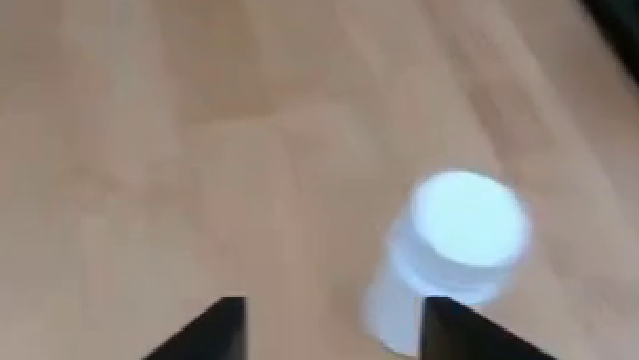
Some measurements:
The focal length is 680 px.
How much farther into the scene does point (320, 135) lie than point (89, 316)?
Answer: My estimate is 69 mm.
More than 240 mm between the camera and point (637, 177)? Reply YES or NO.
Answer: YES
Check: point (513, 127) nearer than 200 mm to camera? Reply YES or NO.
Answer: NO
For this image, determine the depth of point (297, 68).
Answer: It's roughly 341 mm from the lens.
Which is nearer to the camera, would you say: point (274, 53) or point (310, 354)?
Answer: Point (310, 354) sits closer.
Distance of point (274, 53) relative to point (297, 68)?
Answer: Around 15 mm, point to point.
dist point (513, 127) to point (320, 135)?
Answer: Around 95 mm.
